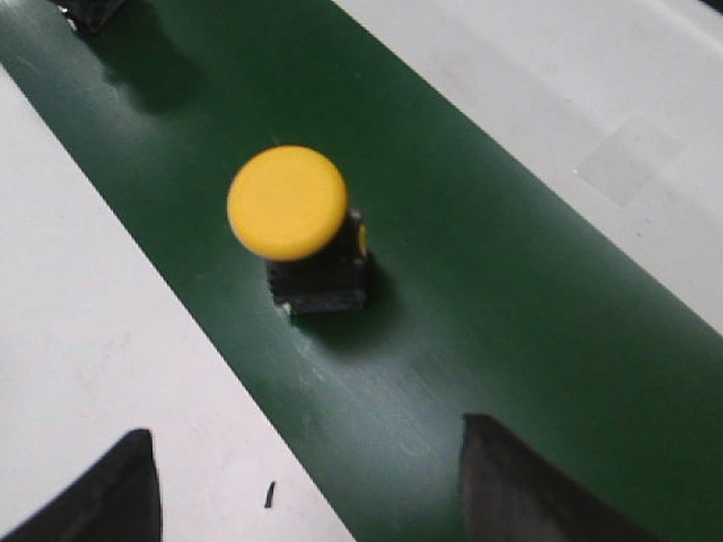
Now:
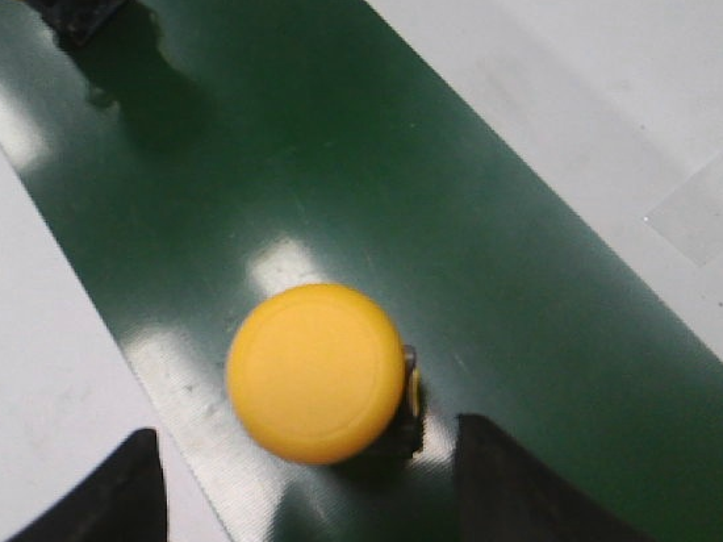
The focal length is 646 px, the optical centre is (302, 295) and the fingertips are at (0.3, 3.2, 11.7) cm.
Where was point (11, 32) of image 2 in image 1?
[39, 25]
